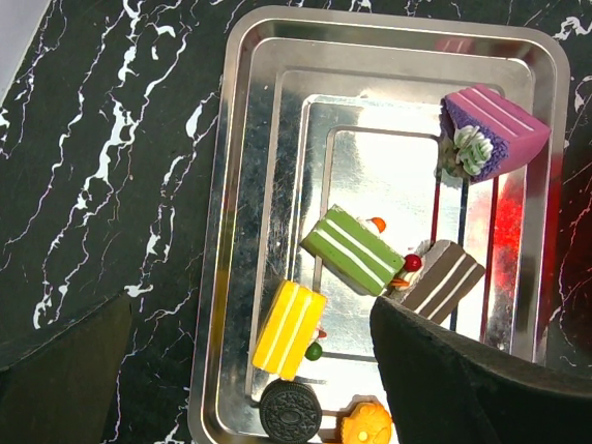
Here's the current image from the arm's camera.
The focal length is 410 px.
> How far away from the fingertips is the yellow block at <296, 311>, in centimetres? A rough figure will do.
14 cm
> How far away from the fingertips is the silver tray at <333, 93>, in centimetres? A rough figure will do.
23 cm
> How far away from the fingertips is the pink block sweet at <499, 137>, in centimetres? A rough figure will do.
22 cm
